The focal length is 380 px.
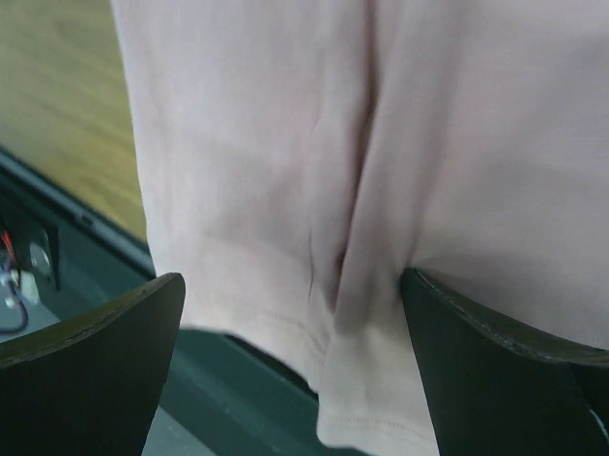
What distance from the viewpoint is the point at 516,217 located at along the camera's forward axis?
4.51 inches

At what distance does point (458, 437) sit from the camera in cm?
9.7

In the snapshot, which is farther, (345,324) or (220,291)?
(220,291)

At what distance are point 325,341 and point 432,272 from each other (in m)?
0.07

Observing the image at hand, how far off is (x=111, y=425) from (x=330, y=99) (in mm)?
117

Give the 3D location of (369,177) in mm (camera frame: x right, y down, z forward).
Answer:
(23, -18, 134)

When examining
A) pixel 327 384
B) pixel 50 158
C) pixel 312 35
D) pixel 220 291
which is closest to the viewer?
pixel 312 35

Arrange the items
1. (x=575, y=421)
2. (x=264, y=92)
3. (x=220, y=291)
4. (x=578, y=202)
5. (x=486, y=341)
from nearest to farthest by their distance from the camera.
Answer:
(x=575, y=421) → (x=486, y=341) → (x=578, y=202) → (x=264, y=92) → (x=220, y=291)

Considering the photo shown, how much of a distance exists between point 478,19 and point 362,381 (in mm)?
142

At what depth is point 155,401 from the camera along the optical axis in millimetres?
118

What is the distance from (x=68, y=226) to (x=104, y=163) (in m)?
0.08

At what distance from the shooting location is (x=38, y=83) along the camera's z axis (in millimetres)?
254

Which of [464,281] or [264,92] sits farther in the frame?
[264,92]

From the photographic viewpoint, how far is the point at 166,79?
176 millimetres

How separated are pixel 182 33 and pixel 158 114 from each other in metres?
0.04

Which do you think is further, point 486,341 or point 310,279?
point 310,279

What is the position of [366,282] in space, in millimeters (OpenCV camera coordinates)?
(24, 21, 149)

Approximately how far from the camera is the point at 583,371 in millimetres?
53

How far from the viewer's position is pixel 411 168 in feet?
0.41

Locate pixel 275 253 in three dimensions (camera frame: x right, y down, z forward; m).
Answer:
(-0.013, 0.012, 0.176)

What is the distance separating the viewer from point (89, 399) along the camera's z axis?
0.277ft

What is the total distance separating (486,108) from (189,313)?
0.18 m

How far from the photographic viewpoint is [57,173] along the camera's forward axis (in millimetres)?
284
